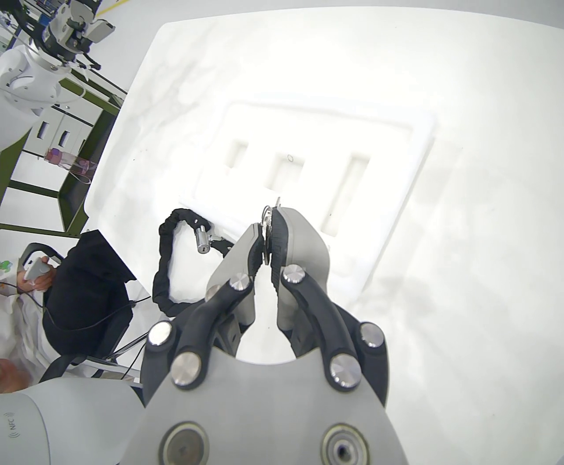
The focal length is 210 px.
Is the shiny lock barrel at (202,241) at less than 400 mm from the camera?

yes

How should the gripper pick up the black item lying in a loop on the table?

Close the jaws firmly around one section of the loop and lift slowly, since the rest may swing or sag.

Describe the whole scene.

A two-jaw gripper reaches over a white table, holding something small and metallic between its tips. A white tray with recessed slots lies ahead of it, and a black loop with a shiny metal cylinder rests nearby. On the left, a person sits beside the table, with another robot arm and some green-framed furniture further back.

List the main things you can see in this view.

Gripper, white table, white foam-like tray, black loop with metal piece, seated person, another robot arm

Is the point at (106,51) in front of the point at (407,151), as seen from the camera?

no

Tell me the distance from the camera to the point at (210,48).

439 mm

